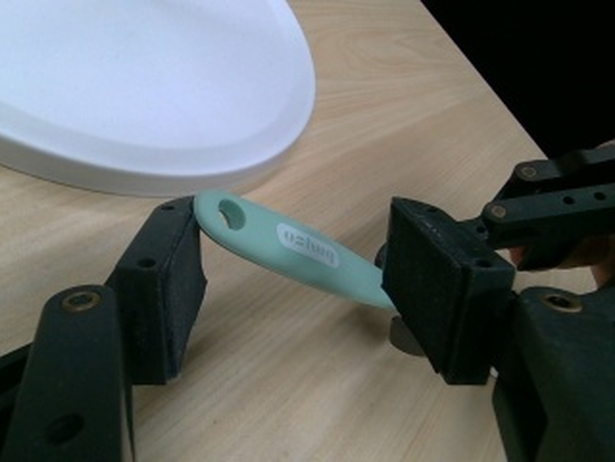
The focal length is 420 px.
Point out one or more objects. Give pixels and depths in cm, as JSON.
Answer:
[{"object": "mint-green utensil handle", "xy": [302, 253], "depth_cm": 10.1}]

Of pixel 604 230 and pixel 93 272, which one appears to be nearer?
pixel 93 272

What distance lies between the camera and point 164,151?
0.137m

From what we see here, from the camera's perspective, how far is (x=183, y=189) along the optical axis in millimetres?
141

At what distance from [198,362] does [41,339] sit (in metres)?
0.068

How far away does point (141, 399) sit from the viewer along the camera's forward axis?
0.349 ft

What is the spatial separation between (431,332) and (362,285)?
0.033 meters

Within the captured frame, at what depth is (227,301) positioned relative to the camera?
137 millimetres

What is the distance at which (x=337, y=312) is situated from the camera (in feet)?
0.544

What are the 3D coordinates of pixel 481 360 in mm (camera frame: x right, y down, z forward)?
(33, 25, 84)

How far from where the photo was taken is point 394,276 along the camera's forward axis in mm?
103

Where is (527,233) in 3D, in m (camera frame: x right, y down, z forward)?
(0.081, 0.001, 0.162)

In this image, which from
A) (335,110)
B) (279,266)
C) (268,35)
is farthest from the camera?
(335,110)

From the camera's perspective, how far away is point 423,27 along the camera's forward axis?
1.382 ft

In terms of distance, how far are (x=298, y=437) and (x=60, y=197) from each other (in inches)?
4.08

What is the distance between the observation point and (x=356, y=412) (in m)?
0.149

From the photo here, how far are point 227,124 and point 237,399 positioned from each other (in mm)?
102

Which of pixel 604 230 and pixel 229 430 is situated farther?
pixel 604 230
